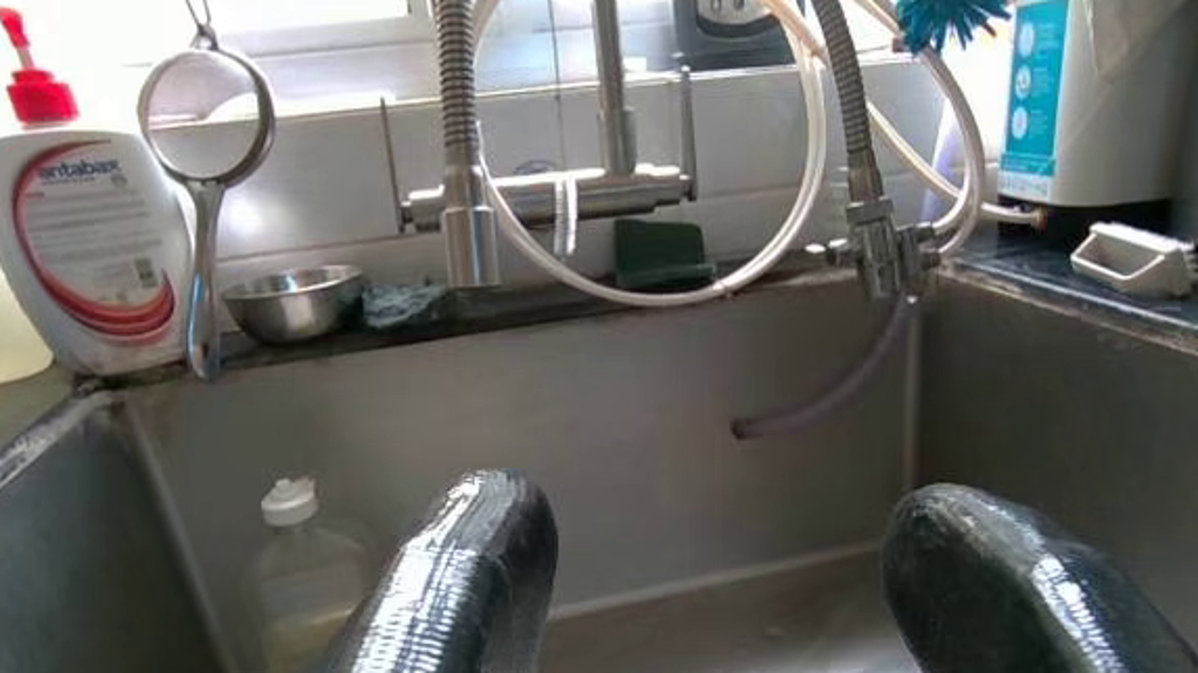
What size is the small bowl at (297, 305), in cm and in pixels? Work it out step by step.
Actual size ≈ 7.6 cm
Endpoints: (237, 320), (363, 289)
Size in the image = sqrt((363 - 237)^2 + (320 - 289)^2) = 130 px
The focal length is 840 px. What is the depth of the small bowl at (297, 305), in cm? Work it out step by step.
Distance from the camera = focal length * actual size / size in the image = 840 * 7.6 / 130 = 49.1 cm
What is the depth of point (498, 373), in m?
0.550
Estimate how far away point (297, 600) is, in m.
0.490
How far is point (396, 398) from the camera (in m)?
0.539
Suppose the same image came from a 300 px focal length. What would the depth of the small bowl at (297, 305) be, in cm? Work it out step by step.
Distance from the camera = focal length * actual size / size in the image = 300 * 7.6 / 130 = 17.5 cm
